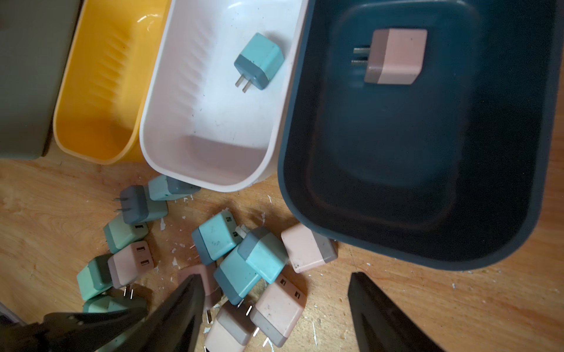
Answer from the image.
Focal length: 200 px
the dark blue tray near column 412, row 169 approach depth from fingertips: 4.4 in.
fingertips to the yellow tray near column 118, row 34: 10.2 in to the left, 5.1 in up, 12.3 in forward.
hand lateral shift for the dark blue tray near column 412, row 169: 5.2 in to the right.
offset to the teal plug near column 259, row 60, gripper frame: 0.8 in to the left, 3.7 in up, 7.6 in forward.
